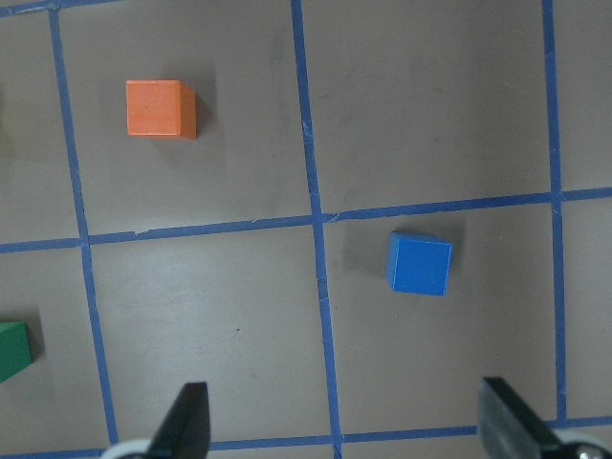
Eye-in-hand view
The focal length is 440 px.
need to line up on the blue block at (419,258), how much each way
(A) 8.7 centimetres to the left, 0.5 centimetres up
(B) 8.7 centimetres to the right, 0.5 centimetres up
B

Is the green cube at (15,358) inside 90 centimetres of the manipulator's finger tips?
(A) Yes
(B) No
A

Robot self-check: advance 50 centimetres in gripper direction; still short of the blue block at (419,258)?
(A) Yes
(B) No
B

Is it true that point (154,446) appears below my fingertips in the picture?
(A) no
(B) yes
B

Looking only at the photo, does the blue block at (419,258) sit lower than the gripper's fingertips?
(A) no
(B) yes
A

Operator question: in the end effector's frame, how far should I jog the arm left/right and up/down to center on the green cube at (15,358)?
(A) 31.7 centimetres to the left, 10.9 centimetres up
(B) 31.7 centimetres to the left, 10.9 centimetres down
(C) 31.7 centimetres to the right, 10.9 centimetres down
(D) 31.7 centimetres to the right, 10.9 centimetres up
B

